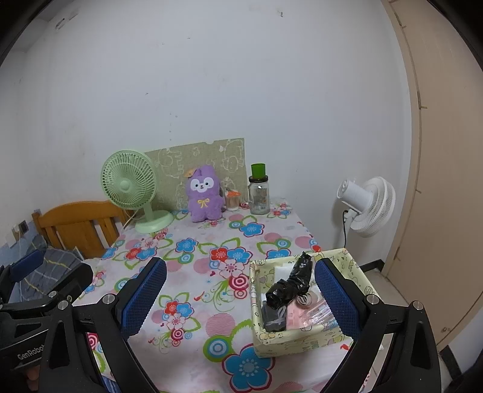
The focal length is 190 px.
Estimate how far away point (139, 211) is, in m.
0.817
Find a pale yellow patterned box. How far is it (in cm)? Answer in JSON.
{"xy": [297, 340], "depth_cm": 19.1}
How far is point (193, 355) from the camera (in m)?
0.242
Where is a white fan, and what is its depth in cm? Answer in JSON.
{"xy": [371, 202], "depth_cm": 66.7}
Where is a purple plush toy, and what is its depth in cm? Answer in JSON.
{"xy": [205, 202], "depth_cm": 68.6}
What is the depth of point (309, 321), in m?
0.241
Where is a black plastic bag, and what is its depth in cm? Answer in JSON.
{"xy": [282, 292], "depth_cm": 25.2}
